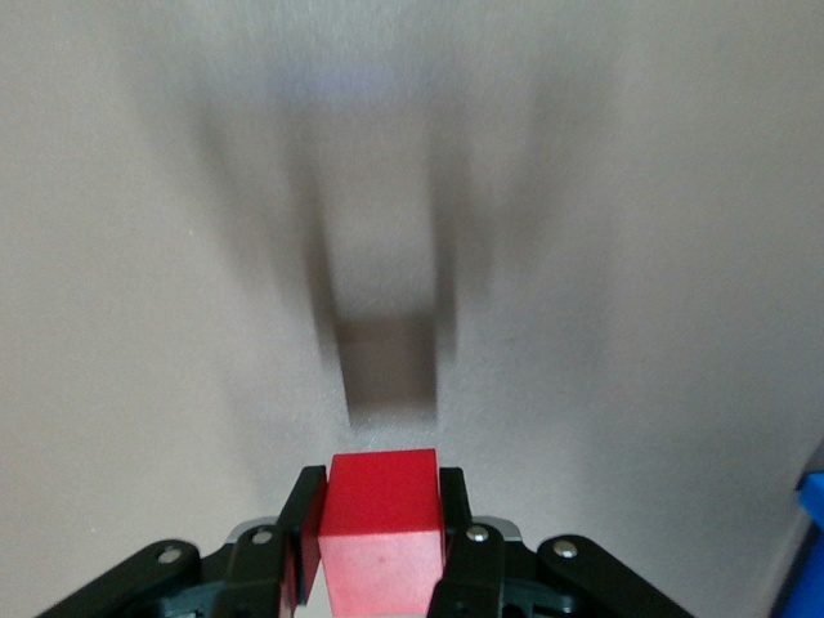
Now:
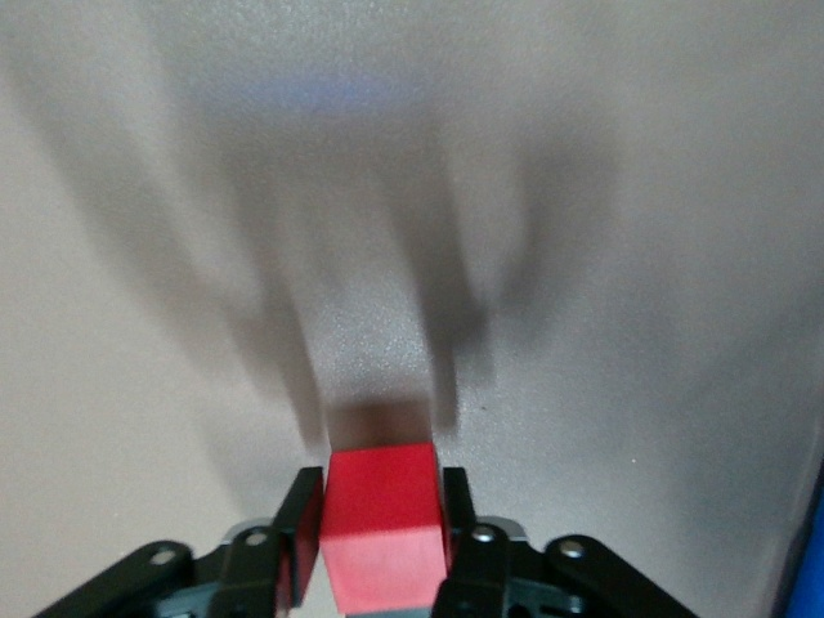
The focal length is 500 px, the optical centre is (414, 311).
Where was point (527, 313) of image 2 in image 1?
hidden
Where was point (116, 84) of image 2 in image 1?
[380, 433]
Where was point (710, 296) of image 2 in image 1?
[697, 551]
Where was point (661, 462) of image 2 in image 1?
out of view
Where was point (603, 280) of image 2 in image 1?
[634, 539]
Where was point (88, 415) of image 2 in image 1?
hidden
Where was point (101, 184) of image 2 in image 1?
hidden
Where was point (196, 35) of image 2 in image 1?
[434, 417]
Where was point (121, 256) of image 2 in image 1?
hidden
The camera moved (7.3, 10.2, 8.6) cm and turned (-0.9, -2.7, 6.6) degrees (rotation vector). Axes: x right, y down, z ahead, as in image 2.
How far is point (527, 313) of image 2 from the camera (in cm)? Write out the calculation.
Match in image 1: hidden, so can't triangulate
Estimated depth ~ 15.1 cm
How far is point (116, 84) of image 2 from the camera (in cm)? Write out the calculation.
Match in image 1: (380, 433)
Lens distortion: small
With the camera's turn undone = (380, 433) rotated by (0.9, 2.7, -6.6) degrees = (417, 426)
Shift in y = 426 - 84 = 342 px
Pixels from centre = 426 - 311 = 115 px
Depth = (focal length * move down - pixels from centre * move ahead) / shift = (500 * 10.2 - 115 * 8.6) / 342 = (5100 - 989) / 342 = 4111 / 342 = 12.0 cm
